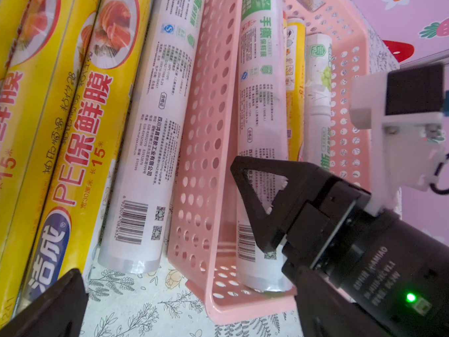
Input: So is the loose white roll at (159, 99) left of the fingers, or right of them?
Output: left
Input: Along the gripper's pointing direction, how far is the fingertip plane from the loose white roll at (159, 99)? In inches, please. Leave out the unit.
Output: 4.6
